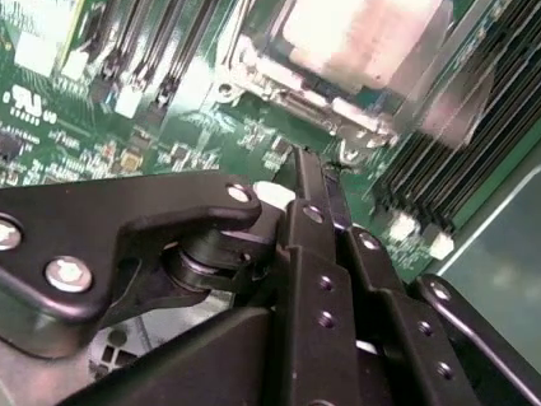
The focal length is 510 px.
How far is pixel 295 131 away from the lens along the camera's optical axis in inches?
7.81

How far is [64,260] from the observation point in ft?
0.235

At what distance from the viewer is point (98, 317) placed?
69mm

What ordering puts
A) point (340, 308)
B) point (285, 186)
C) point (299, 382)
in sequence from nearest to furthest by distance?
point (299, 382) < point (340, 308) < point (285, 186)

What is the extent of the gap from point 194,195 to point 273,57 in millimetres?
90

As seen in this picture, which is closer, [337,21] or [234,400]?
[234,400]

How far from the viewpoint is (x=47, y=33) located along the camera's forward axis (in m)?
0.179

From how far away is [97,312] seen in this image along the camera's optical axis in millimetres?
69

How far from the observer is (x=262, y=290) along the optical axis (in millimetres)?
103

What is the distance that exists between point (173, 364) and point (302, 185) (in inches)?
3.26

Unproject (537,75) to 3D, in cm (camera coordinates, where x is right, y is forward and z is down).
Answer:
(9.8, 18.5, -4.7)

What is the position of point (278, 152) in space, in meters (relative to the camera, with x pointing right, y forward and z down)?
(0.003, 0.203, -0.020)

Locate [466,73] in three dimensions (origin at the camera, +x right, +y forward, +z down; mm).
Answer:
(72, 185, -48)

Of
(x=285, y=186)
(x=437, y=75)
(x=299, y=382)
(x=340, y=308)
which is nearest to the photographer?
(x=299, y=382)

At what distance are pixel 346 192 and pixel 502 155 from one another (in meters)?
0.063

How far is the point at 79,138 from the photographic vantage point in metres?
0.199

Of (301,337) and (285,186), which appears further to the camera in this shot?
(285,186)

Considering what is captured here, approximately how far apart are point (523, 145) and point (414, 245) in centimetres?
6.1

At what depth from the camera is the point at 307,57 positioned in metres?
0.176

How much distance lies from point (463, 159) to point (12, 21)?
176 millimetres

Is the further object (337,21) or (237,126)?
(237,126)

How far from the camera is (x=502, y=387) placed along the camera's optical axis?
0.328ft

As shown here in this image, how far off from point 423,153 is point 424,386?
0.448 feet
